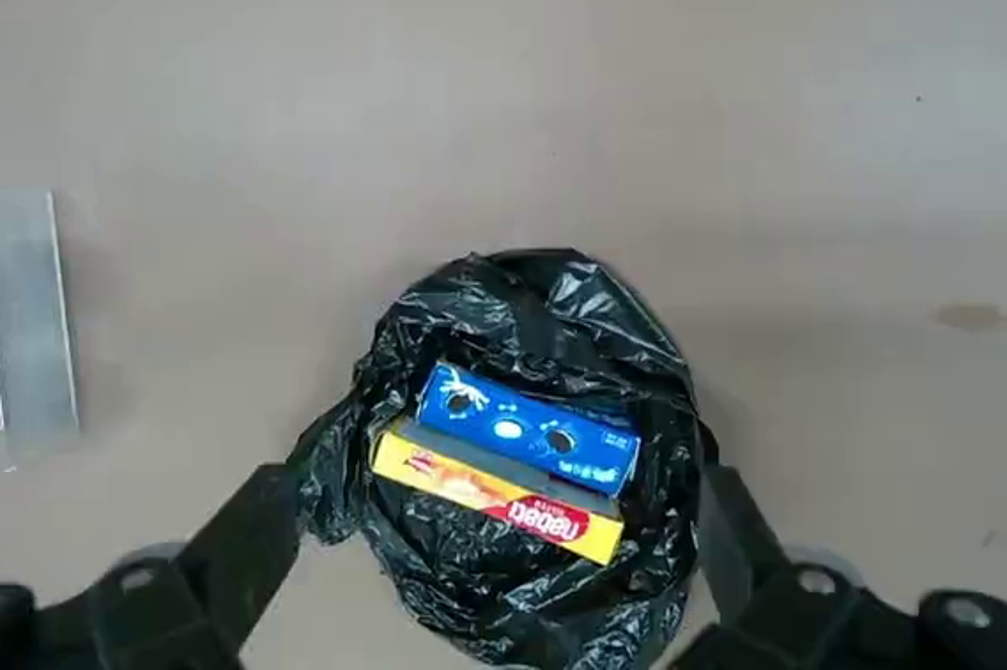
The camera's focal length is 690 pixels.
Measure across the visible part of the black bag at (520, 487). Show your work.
Real size ≈ 34.9 cm
Edges: (427, 624), (645, 304)
Size in pixels = √((645 - 427)² + (624 - 304)²) = 387 px
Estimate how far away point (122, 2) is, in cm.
58.2
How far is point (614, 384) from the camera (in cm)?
51.1
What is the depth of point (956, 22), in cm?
55.1
